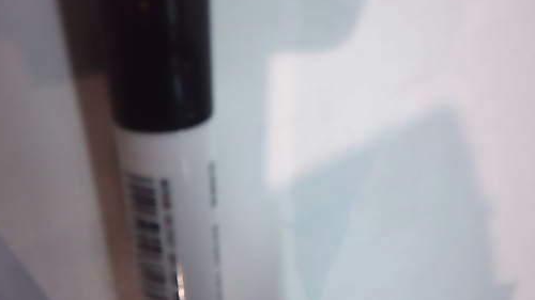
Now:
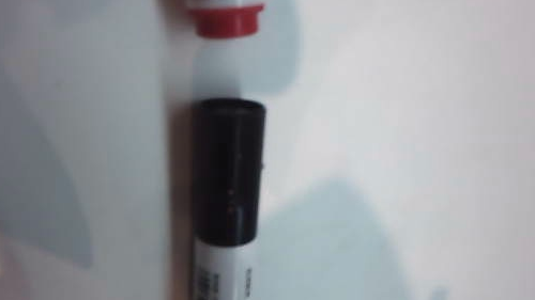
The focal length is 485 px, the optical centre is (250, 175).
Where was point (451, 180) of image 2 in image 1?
[527, 73]
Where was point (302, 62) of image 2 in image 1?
out of view
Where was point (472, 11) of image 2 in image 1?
out of view
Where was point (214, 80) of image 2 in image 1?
out of view
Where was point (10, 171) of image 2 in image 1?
out of view
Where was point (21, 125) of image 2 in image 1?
out of view
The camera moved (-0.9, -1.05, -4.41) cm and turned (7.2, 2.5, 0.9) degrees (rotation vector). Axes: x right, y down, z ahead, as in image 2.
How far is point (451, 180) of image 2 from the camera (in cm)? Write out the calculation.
Match in image 1: (527, 73)
Lens distortion: small
Corrected for the turn = (527, 73) rotated by (-7.2, -2.5, -0.9) degrees = (494, 133)
Parallax in y = 133 - 180 = -47 px
Pixels from centre = 133 - 175 = -42 px
Depth = (focal length * move down - pixels from centre * move ahead) / parallax = (485 * (-1.05) - (-42) * (-4.41)) / (-47) = (-509.25 - 185.22) / (-47) = -694.47 / (-47) = 14.8 cm
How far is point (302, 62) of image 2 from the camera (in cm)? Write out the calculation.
Match in image 1: out of view, so can't triangulate
Depth by eye ~ 12.1 cm
